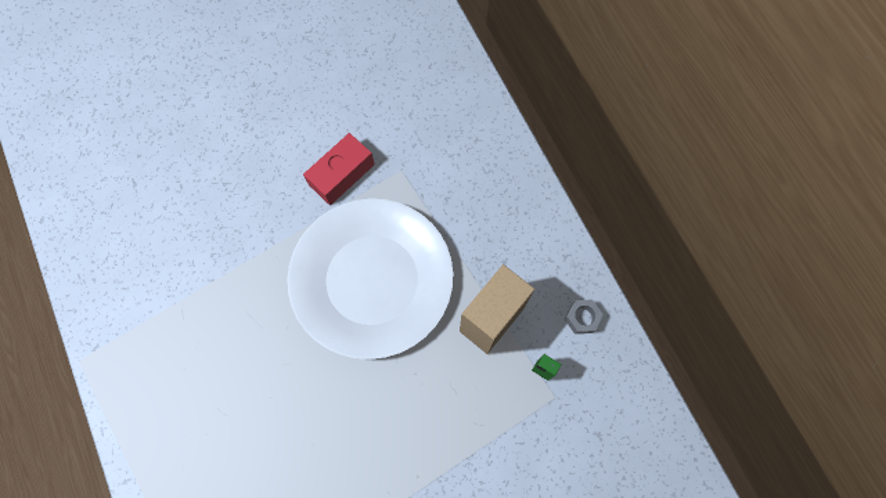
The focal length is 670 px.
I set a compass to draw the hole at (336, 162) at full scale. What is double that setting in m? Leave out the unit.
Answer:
0.017
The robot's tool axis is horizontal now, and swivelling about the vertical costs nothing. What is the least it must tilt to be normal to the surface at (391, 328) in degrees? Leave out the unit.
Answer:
66
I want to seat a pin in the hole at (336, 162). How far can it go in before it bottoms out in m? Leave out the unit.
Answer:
0.003
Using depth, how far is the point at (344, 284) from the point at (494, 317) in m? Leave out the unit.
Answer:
0.185
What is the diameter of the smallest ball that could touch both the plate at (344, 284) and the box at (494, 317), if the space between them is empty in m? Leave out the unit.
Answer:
0.022
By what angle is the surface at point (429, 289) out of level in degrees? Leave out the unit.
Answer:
24
